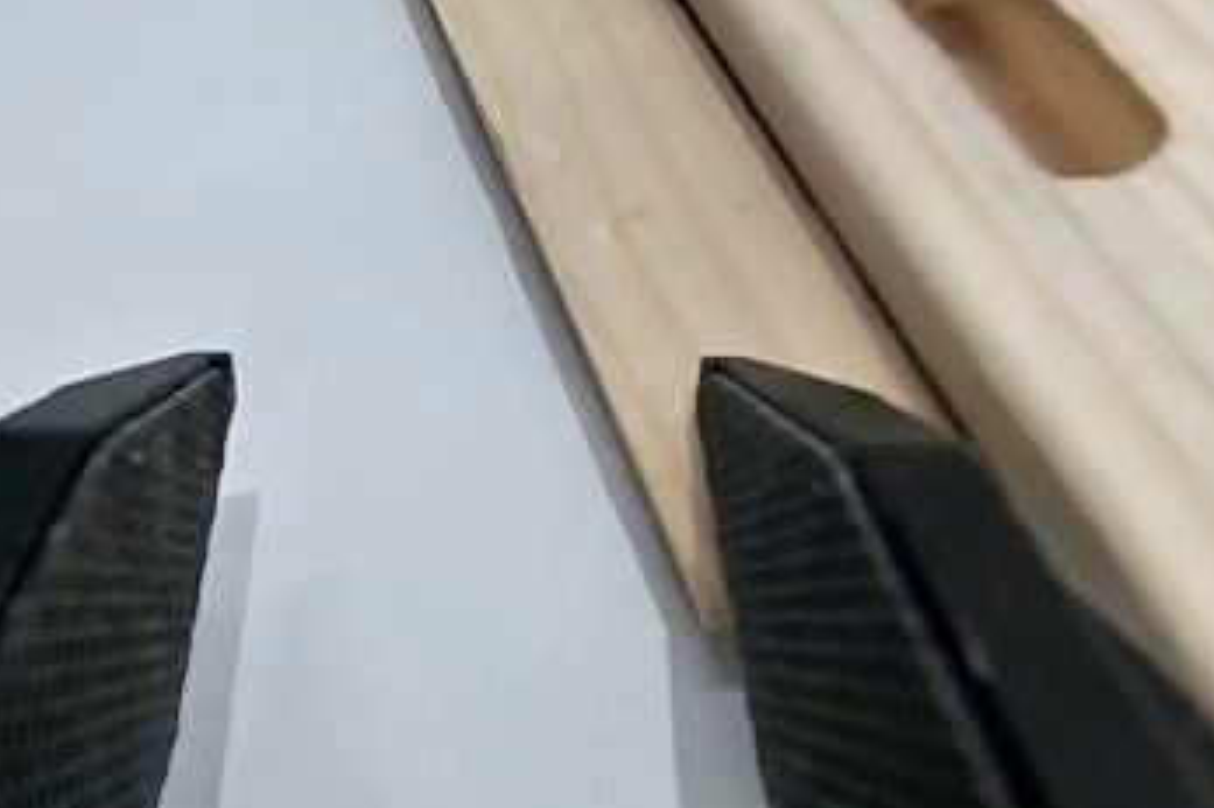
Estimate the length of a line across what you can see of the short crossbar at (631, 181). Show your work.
Real span: about 3.0 cm
Opposite edges: (525, 228), (756, 127)
Span in pixels = sqrt((756 - 525)^2 + (228 - 127)^2) = 252 px
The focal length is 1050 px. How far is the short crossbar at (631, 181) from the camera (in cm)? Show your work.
Distance from the camera = focal length * real span / span in pixels = 1050 * 3.0 / 252 = 12.5 cm
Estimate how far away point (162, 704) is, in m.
0.084
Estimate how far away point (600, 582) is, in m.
0.110
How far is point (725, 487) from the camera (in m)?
0.091
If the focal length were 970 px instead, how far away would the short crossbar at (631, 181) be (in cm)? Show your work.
Distance from the camera = focal length * real span / span in pixels = 970 * 3.0 / 252 = 11.5 cm
